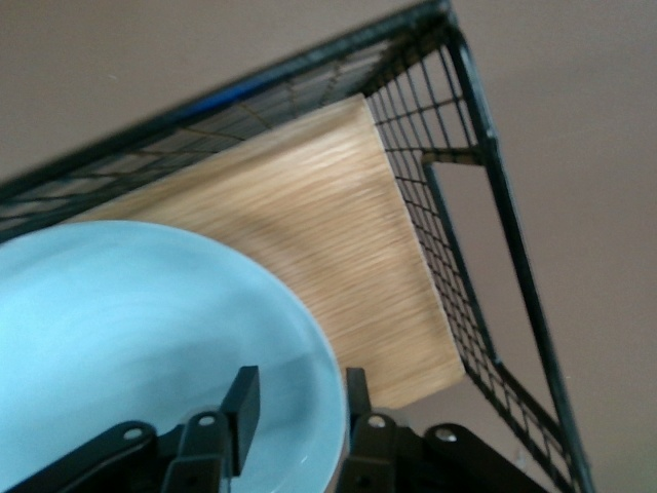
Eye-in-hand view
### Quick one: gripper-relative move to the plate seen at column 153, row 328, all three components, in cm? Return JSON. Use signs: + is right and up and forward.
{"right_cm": -7.0, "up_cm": 2.1, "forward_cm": 1.9}

